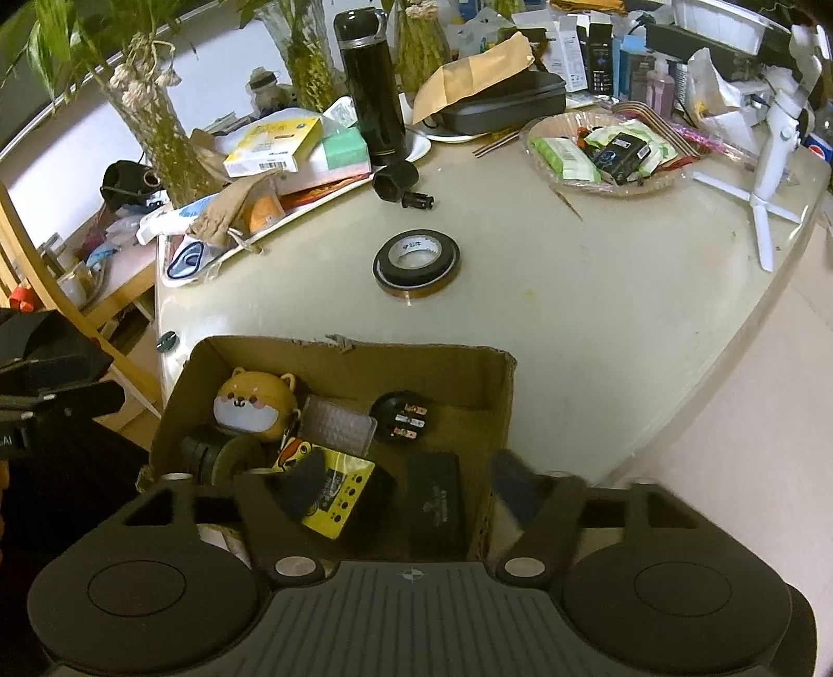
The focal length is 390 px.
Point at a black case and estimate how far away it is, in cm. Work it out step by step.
Location: (434, 502)
Endpoints: (404, 509), (463, 504)
Size in pixels = sqrt((463 - 404)**2 + (509 - 504)**2) = 59 px
True size ~ 3.7 cm
Distance from the camera = focal length * true size / size in pixels = 390 * 3.7 / 59 = 24.5 cm
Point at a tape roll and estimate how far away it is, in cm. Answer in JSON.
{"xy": [416, 263], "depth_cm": 37.1}
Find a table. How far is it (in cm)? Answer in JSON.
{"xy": [598, 291], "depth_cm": 33.3}
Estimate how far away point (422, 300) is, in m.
0.364
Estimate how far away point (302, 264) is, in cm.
42.8
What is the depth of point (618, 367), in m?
0.288
